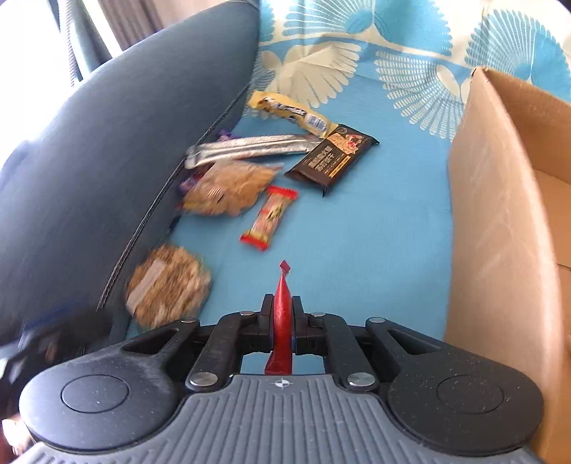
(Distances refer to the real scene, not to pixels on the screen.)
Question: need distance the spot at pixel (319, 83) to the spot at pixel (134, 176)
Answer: 269 mm

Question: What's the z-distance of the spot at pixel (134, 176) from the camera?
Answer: 214 mm

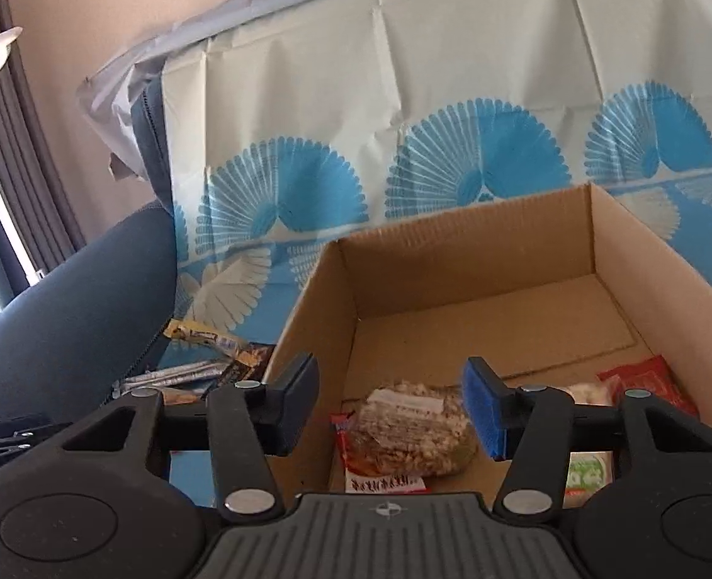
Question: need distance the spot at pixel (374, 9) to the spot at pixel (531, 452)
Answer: 737 mm

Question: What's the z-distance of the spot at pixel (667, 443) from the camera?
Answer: 71 mm

